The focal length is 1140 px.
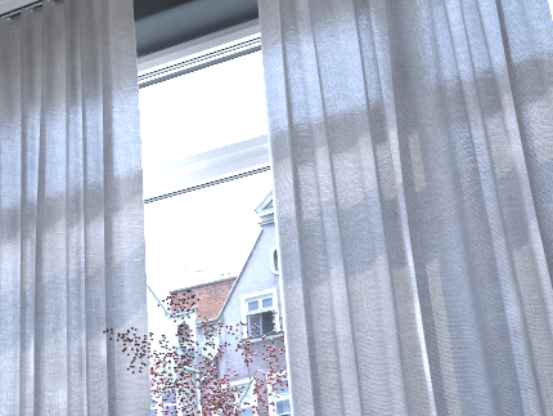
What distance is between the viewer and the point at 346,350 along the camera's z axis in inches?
117

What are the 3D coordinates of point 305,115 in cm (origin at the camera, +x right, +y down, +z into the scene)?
(8, -26, 320)

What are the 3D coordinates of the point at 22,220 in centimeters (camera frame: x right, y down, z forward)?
(-79, 4, 354)

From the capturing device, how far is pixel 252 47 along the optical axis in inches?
153

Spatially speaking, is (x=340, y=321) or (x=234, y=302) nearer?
(x=340, y=321)

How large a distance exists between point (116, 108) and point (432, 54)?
1.02 metres

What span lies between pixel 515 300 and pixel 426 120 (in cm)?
56

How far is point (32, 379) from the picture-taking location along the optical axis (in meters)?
3.36

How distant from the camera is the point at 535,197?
111 inches

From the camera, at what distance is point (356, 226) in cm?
303

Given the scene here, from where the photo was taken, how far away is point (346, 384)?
295 cm

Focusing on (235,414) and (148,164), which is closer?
(235,414)

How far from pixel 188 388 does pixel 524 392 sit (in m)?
0.98

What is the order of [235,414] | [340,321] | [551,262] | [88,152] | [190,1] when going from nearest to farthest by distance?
[551,262], [340,321], [235,414], [88,152], [190,1]

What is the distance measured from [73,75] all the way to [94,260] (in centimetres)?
66

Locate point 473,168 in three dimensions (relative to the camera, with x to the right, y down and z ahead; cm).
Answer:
(50, -10, 291)

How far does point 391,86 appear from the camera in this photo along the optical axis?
3.15m

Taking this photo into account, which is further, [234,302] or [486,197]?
[234,302]

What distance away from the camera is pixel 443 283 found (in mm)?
2876

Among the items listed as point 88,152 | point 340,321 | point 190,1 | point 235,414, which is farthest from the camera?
point 190,1

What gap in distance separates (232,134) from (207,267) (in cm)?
46

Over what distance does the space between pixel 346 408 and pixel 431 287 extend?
1.24 feet

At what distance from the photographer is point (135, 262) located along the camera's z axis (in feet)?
11.0
